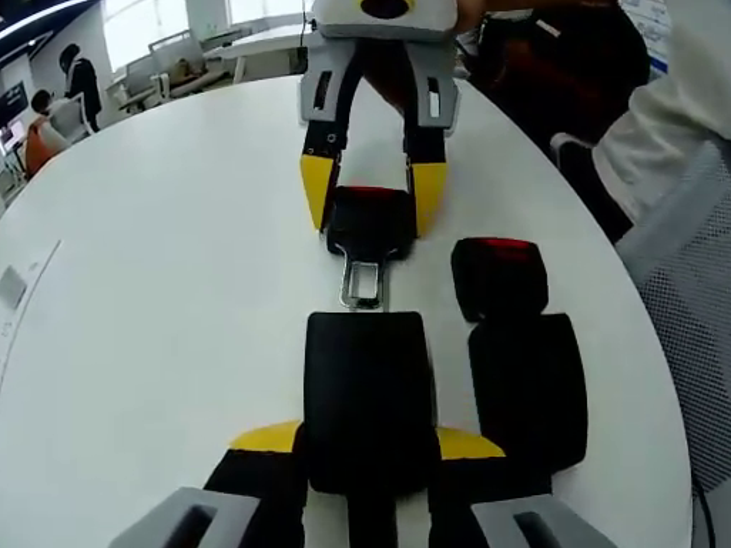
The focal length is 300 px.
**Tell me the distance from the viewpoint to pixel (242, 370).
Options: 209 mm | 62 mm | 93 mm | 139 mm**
139 mm

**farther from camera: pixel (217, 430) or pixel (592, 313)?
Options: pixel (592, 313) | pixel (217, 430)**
pixel (592, 313)

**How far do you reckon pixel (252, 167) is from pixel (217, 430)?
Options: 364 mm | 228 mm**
228 mm

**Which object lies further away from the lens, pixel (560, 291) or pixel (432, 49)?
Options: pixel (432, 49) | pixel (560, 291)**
pixel (560, 291)

